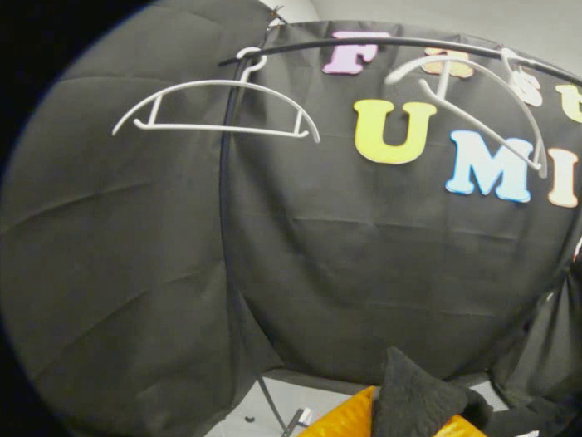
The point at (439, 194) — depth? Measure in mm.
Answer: About 887 mm
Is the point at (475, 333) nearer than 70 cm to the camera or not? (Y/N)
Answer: N
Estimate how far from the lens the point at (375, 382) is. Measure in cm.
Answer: About 102.4 cm
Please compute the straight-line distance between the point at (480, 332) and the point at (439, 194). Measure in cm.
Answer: About 74.8 cm
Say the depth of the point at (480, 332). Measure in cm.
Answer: About 85.0 cm
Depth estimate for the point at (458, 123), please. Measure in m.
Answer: About 0.811 m
